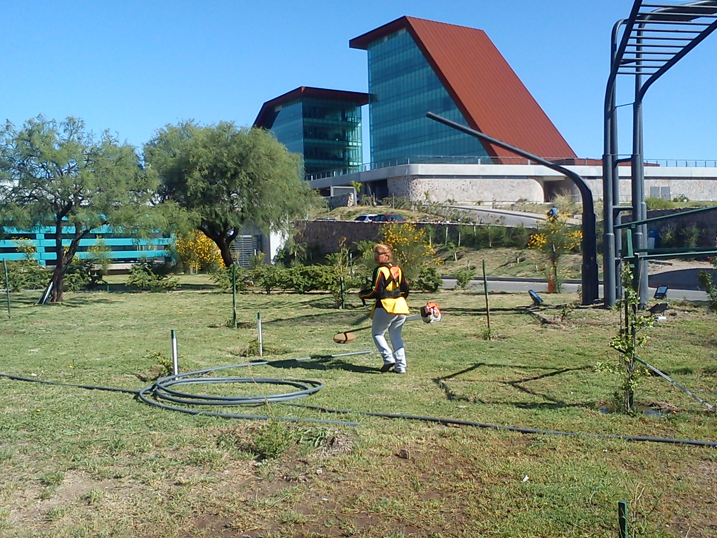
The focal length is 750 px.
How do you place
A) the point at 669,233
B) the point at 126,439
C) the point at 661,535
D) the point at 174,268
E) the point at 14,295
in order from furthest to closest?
the point at 174,268 → the point at 669,233 → the point at 14,295 → the point at 126,439 → the point at 661,535

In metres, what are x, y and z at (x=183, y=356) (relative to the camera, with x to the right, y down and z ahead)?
(-2.62, 1.31, 11.20)

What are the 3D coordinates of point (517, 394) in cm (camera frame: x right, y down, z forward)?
(164, 129, 765)

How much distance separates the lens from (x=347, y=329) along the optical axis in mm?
14283

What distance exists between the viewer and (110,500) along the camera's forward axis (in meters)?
4.80

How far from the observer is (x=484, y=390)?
7.85m

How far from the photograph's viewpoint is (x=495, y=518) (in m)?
4.28

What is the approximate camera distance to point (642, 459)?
5.23 m

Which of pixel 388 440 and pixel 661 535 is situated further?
pixel 388 440

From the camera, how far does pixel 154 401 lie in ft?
24.9

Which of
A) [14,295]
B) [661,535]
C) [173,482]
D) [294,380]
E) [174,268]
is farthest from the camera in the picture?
[174,268]

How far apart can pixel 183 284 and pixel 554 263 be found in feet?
59.0

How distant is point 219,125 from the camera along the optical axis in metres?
32.4

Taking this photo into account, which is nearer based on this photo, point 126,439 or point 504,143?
point 126,439

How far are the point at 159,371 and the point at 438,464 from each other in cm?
530

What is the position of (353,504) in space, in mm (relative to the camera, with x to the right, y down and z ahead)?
(-30, 1458, 4610)

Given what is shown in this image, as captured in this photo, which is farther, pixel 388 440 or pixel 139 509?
pixel 388 440

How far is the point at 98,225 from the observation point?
23.0 metres

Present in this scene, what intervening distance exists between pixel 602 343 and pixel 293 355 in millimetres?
4627

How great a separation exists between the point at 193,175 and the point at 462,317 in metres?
18.0

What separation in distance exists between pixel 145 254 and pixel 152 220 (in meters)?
26.6

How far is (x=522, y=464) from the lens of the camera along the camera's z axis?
5.20 meters

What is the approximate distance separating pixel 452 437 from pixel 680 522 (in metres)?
2.07
